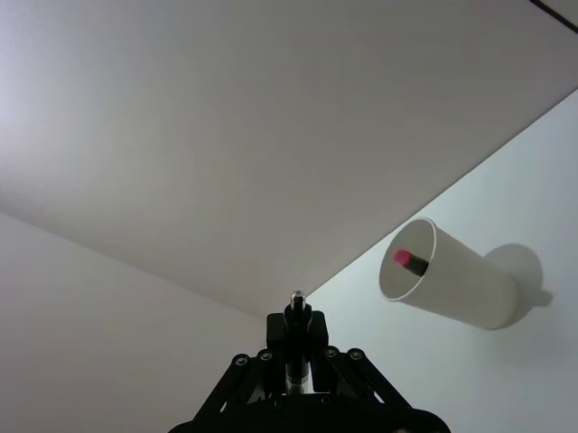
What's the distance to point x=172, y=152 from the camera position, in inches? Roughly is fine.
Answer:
23 inches.
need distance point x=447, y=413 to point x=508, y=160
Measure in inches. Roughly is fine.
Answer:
12 inches.
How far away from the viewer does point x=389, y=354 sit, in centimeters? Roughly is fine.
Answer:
50 centimeters.
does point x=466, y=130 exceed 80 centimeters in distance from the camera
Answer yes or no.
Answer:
No.
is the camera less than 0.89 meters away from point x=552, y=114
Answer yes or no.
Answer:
Yes.
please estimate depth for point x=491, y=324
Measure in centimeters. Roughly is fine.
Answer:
35 centimeters.
